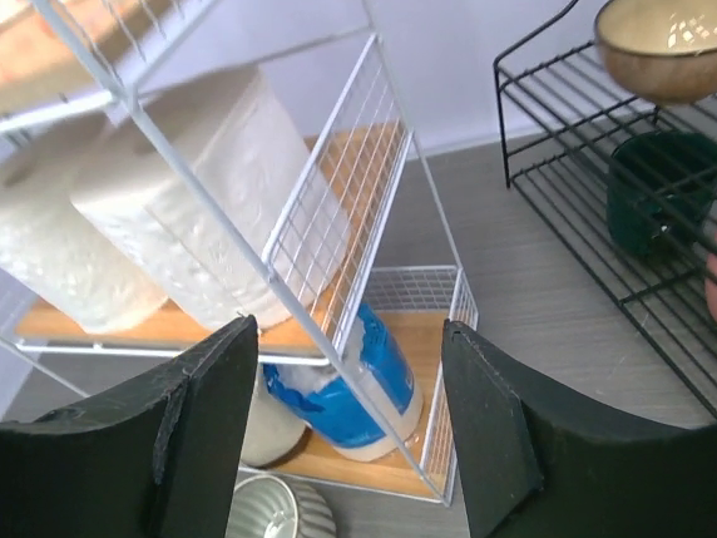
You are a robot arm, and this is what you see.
Could you figure out which of pixel (x=261, y=335) and pixel (x=265, y=93) is farther away? pixel (x=261, y=335)
Please tell me the depth of pixel (x=364, y=203) as seen from the camera. 12.1 inches
Given pixel (x=688, y=158) and pixel (x=325, y=255), return the one farther from the camera. pixel (x=688, y=158)
